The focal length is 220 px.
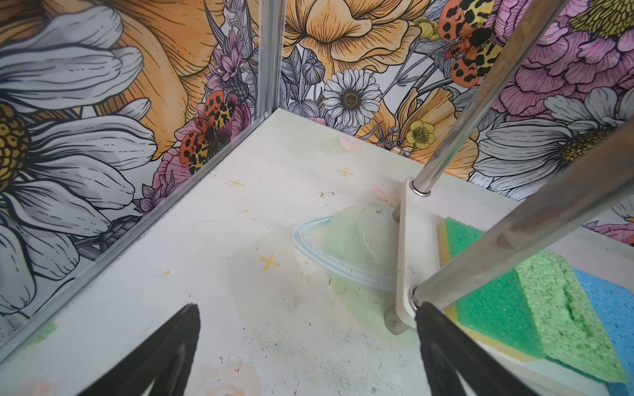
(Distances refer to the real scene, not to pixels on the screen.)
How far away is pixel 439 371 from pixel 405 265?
0.526 feet

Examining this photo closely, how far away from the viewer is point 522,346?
18.4 cm

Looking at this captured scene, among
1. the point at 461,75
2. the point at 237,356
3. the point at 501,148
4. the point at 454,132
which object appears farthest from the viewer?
the point at 501,148

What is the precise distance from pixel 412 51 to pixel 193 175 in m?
0.453

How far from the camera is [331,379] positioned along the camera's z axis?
21.4 cm

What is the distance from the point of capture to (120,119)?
251mm

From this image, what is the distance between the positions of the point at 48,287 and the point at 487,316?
44.1 centimetres

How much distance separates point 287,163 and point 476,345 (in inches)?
14.13

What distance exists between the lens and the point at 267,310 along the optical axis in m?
0.243

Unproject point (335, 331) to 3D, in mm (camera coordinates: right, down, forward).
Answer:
(28, 142, 241)

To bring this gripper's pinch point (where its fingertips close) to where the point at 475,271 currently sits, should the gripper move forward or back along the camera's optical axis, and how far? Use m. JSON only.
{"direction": "forward", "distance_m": 0.059}

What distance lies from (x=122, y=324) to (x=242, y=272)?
115mm

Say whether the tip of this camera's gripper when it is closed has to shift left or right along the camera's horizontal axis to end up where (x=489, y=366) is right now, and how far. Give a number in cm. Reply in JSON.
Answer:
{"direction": "right", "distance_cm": 5.0}

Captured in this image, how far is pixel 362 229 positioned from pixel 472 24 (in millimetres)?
356

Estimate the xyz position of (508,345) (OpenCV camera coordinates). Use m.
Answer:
(0.164, 0.119, 0.183)

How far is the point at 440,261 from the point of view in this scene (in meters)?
0.242

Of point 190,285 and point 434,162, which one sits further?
point 434,162

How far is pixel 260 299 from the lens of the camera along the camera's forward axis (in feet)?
0.815

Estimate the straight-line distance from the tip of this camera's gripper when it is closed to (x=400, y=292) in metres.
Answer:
0.160

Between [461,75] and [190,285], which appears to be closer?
[190,285]

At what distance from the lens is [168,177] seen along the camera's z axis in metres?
0.352

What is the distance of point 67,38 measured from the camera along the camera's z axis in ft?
0.613

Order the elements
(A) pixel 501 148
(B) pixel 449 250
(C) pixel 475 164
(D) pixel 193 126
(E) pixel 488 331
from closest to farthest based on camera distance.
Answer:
(E) pixel 488 331, (B) pixel 449 250, (D) pixel 193 126, (A) pixel 501 148, (C) pixel 475 164

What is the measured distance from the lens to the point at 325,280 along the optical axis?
0.276 m

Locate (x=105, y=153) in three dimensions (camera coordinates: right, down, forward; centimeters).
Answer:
(-22.7, -3.8, 24.9)

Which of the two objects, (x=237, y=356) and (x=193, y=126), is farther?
(x=193, y=126)

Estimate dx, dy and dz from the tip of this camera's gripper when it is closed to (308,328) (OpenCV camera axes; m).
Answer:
(0.000, 0.087, 0.144)
